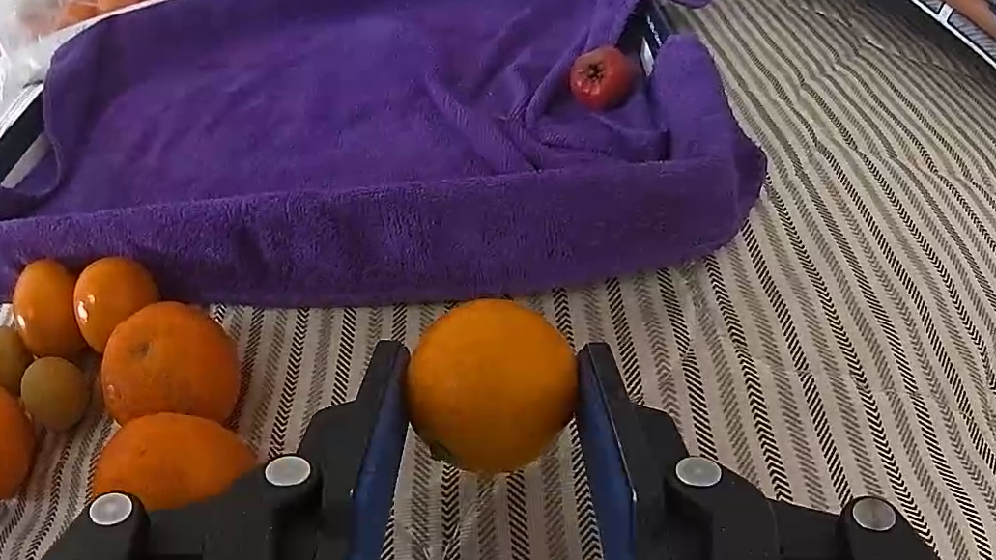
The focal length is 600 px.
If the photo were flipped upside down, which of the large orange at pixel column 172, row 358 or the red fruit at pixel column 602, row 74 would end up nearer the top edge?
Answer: the large orange
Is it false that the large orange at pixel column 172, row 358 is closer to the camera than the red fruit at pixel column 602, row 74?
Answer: no
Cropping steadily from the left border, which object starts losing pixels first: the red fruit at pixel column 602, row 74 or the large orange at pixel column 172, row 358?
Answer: the large orange
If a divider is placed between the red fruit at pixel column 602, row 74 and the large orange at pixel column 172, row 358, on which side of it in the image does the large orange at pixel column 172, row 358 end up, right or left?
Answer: left
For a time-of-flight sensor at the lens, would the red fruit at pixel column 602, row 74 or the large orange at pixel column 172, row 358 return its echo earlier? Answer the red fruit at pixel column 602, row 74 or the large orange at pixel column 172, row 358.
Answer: the large orange
